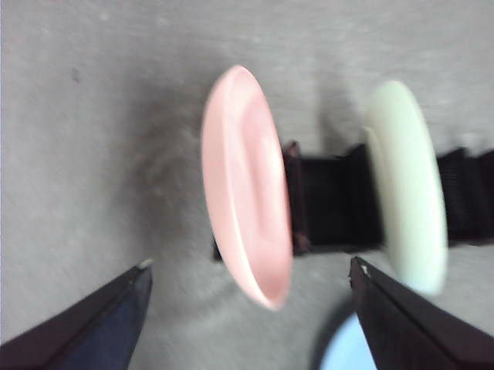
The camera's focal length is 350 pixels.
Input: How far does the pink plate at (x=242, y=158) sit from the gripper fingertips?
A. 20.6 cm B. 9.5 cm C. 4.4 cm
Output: A
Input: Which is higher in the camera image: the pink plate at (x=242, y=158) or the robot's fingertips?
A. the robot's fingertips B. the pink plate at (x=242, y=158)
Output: B
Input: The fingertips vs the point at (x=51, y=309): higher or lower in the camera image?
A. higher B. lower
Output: A
